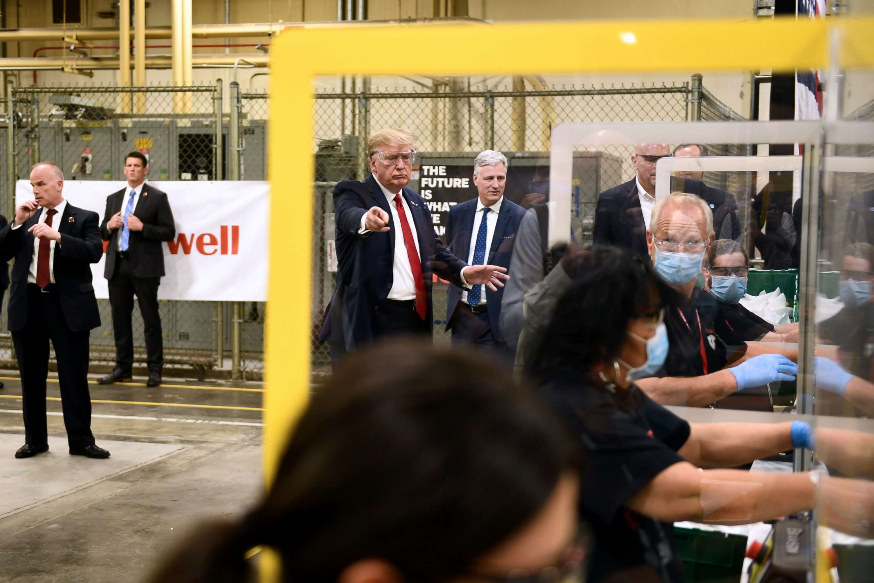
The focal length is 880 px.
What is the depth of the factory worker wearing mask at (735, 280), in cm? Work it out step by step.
Endpoints: (715, 240), (788, 342)
Real span ≈ 32.4 cm
Span in the image = √((788 - 715)² + (342 - 240)²) = 125 px
Distance from the camera = focal length × real span / span in the image = 880 × 32.4 / 125 = 228.1 cm
